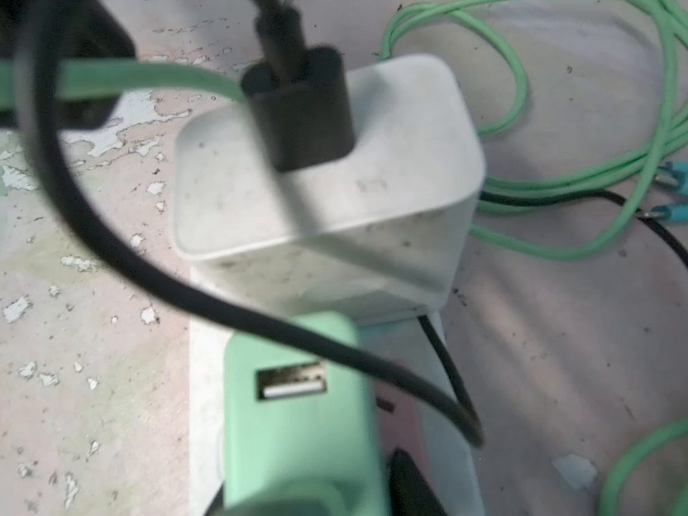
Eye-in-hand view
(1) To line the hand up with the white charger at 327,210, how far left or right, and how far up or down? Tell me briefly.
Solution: Jog 0.1 inches right and 2.5 inches up.
